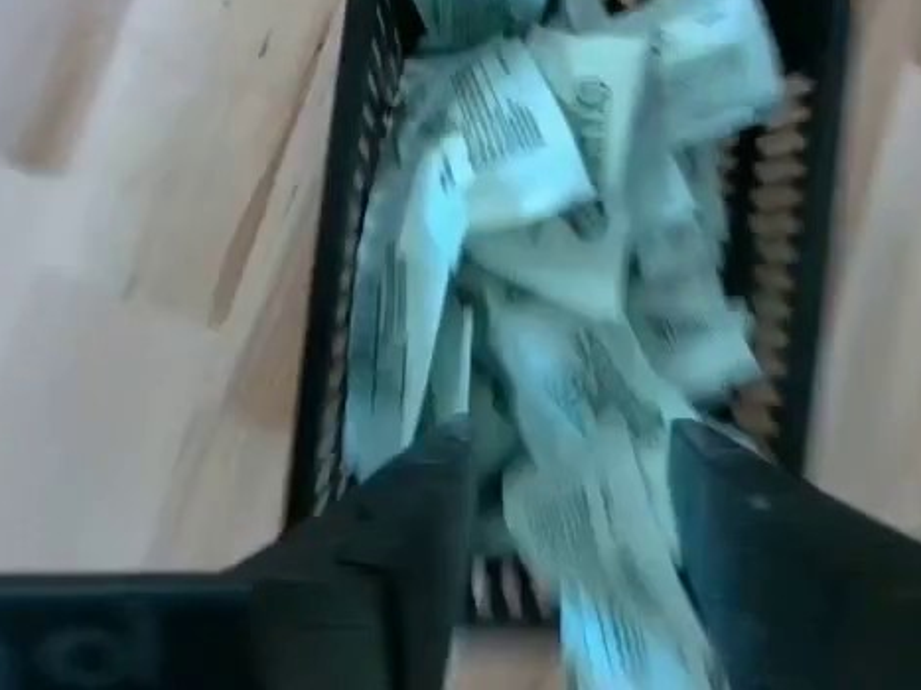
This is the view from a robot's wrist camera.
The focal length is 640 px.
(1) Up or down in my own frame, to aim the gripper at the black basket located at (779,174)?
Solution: Move up.
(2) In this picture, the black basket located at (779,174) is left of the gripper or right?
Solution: right
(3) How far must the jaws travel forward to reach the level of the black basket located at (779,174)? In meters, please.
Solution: Estimated 0.074 m.
